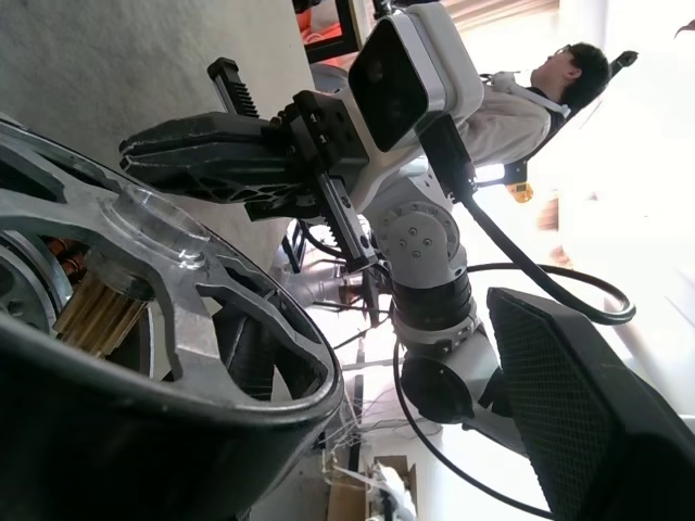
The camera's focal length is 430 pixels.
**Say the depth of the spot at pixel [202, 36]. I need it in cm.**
It's 37.3 cm away.

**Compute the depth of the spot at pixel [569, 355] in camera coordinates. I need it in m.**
0.069 m or so.

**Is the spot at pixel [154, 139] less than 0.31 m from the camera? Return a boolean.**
True

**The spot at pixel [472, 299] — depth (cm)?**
31.1 cm from the camera.

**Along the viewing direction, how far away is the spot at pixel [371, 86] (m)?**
Approximately 0.172 m.

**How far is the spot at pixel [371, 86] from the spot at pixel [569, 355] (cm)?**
Around 13.6 cm, point to point.

